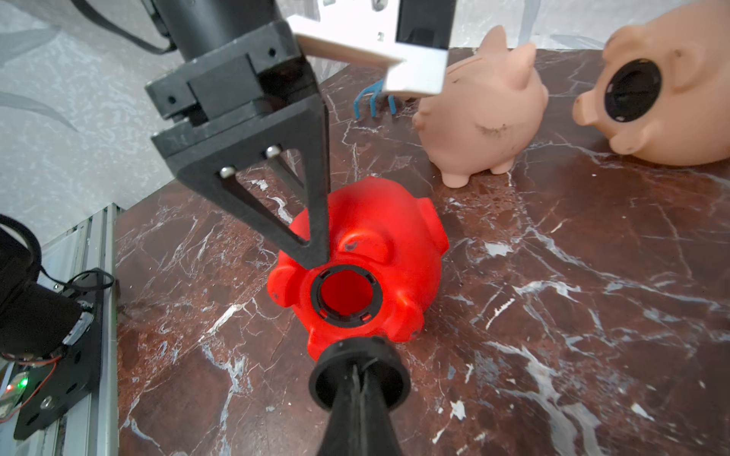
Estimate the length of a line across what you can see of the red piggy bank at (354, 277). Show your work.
Real size ≈ 10.7 cm
Edges: (297, 316), (439, 220)
Size in the image = √((439 - 297)² + (316 - 220)²) = 171 px
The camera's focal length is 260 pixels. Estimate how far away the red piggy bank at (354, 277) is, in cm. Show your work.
Distance from the camera = focal length · real size / size in the image = 260 · 10.7 / 171 = 16.3 cm
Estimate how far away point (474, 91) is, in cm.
22.0
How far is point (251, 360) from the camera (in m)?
0.225
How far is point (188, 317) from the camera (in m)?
0.278
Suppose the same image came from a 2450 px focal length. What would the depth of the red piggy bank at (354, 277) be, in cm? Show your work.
Distance from the camera = focal length · real size / size in the image = 2450 · 10.7 / 171 = 153.3 cm
